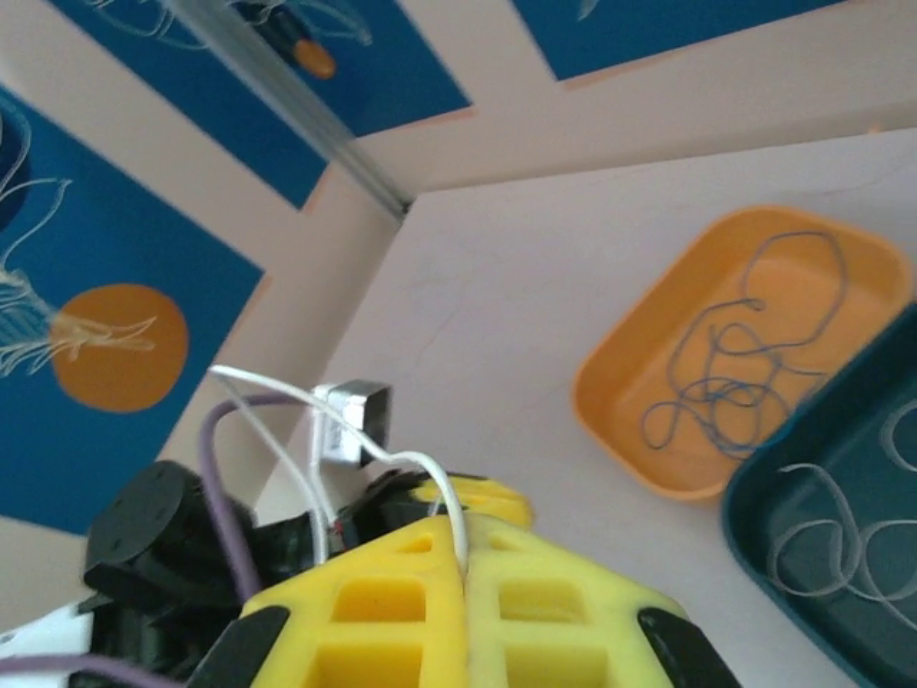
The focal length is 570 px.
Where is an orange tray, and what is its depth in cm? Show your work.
Location: (800, 318)
Endpoints: (618, 458), (847, 226)
Span in pixels = √((847 - 618)² + (458 - 226)²) = 326 px
True span ≈ 24.8 cm
Distance from the camera = focal length × true span / span in pixels = 570 × 24.8 / 326 = 43.4 cm
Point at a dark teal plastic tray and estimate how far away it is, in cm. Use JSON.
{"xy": [836, 430], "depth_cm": 38.8}
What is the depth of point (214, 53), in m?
0.75
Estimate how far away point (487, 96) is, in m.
0.68
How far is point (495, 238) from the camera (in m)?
0.76
